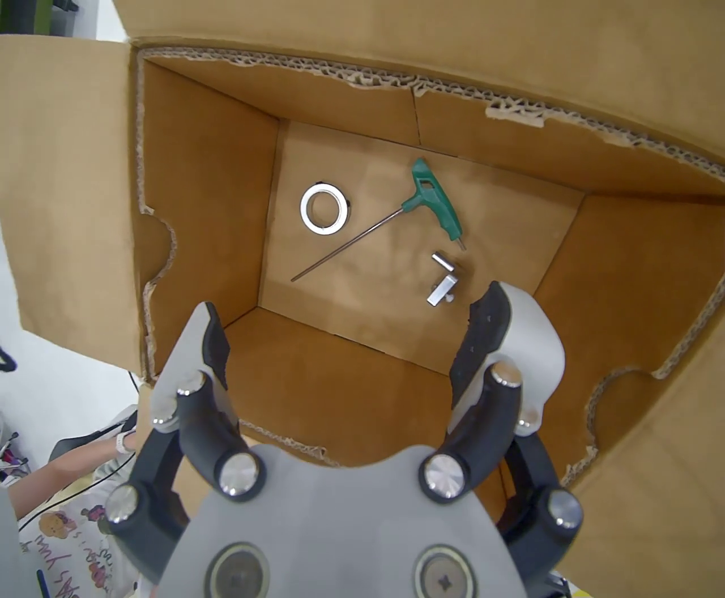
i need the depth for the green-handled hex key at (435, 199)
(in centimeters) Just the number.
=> 24.0
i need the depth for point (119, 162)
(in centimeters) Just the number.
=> 14.7
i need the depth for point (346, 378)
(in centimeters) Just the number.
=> 27.0
